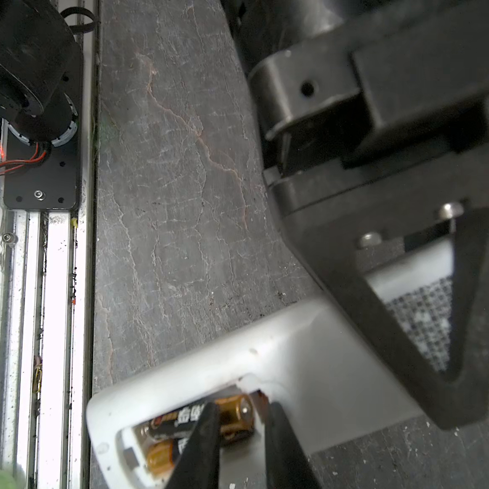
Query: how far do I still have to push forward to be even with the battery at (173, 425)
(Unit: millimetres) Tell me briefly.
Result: The gripper's remaining advance to be level with the battery at (173, 425) is 7 mm.
